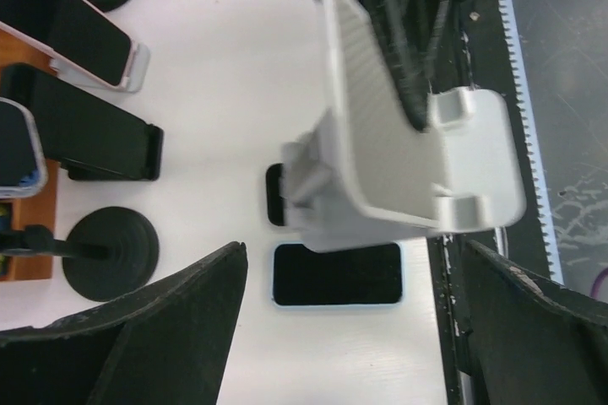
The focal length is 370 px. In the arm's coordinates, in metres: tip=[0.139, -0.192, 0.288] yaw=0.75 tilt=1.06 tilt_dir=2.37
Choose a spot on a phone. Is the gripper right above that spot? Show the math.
Phone: pixel (64, 27)
Spot straight below the gripper: (377, 260)
Offset right in the picture: about -0.319 m
Offset up in the picture: about 0.241 m
Picture right, in the arm's axes = (cos(yaw), sin(yaw)) = (cos(0.75), sin(0.75)) = (0.732, 0.682)
Picture up, in the arm's axes = (-sin(yaw), cos(yaw)) = (-0.682, 0.732)
Move = offset right * picture right + offset up * picture up = -0.319 * (0.732, 0.682) + 0.241 * (-0.682, 0.732) = (-0.398, -0.041) m
Goal = tip + move = (0.139, -0.192) + (-0.398, -0.041) = (-0.259, -0.233) m
Length of the move = sqrt((-0.398)^2 + (-0.041)^2) = 0.400 m
Lined up (within 0.02 m)? 0.400 >= 0.02, so no
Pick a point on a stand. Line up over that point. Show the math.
Stand: pixel (106, 251)
Spot straight below the gripper: (377, 260)
Offset right in the picture: about -0.312 m
Offset up in the picture: about 0.012 m
Picture right, in the arm's axes = (cos(yaw), sin(yaw)) = (cos(0.75), sin(0.75)) = (0.732, 0.682)
Picture up, in the arm's axes = (-sin(yaw), cos(yaw)) = (-0.682, 0.732)
Move = offset right * picture right + offset up * picture up = -0.312 * (0.732, 0.682) + 0.012 * (-0.682, 0.732) = (-0.237, -0.204) m
Goal = tip + move = (0.139, -0.192) + (-0.237, -0.204) = (-0.098, -0.396) m
Length of the move = sqrt((-0.237)^2 + (-0.204)^2) = 0.313 m
Lined up before moving (within 0.02 m)? 0.313 >= 0.02, so no
